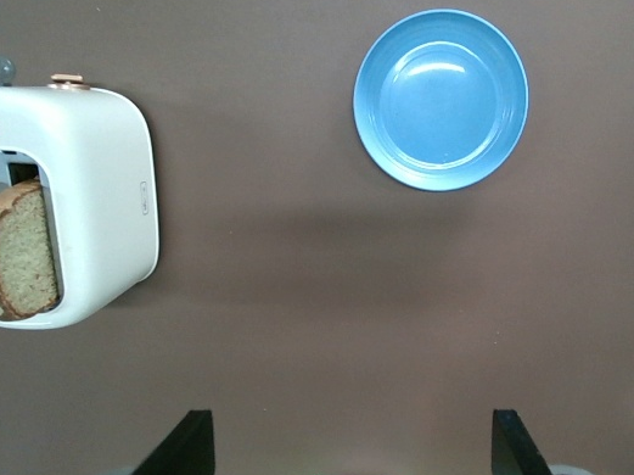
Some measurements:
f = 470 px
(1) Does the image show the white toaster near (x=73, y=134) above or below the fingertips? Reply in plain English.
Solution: In the image, the white toaster near (x=73, y=134) is above the fingertips.
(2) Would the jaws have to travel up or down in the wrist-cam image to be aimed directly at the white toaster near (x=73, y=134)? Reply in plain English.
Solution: Up, toward the white toaster near (x=73, y=134).
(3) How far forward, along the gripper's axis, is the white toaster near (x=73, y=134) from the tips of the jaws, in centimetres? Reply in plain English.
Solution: Around 26.5 centimetres to go.
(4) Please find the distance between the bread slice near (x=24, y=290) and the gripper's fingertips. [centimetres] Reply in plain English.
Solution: approx 37.6 centimetres
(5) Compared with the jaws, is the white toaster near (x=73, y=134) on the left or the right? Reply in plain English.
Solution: From what I can see, left.
